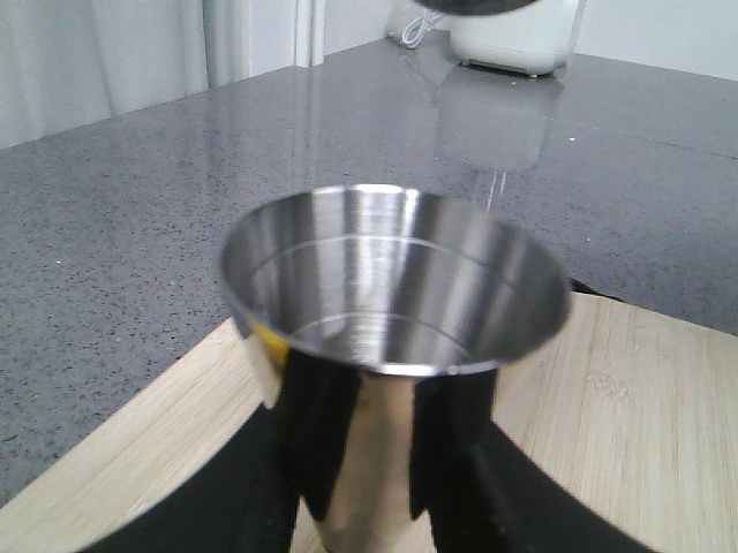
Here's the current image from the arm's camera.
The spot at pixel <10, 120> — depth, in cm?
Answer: 50.6 cm
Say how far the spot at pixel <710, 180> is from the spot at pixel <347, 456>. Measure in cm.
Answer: 66.4 cm
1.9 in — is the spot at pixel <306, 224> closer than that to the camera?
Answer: no
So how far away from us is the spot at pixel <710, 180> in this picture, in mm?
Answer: 614 mm
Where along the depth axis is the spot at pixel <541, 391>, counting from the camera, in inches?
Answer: 10.8 in
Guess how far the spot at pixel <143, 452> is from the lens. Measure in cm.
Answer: 22.1 cm
